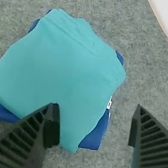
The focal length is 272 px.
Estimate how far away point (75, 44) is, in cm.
36.9
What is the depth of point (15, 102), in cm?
31.6
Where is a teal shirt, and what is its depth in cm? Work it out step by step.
Position in the image: (54, 63)
Edges: (17, 41), (103, 111)
Span in pixels = √((103 − 17)² + (111 − 41)²) = 111 px
True span ≈ 13.8 cm
Distance from the camera = focal length × true span / span in pixels = 272 × 13.8 / 111 = 33.8 cm
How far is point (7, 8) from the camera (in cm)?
42.5
